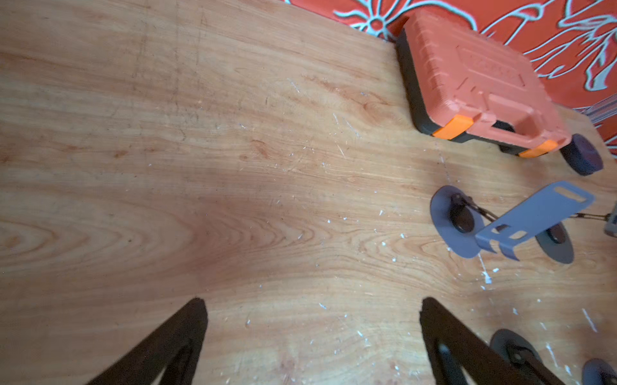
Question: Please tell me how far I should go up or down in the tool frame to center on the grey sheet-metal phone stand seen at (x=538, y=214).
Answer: 2.4cm down

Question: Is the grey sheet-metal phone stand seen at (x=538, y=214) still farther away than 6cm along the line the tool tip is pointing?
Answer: Yes

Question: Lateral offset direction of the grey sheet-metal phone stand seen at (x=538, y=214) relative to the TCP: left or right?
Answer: Right

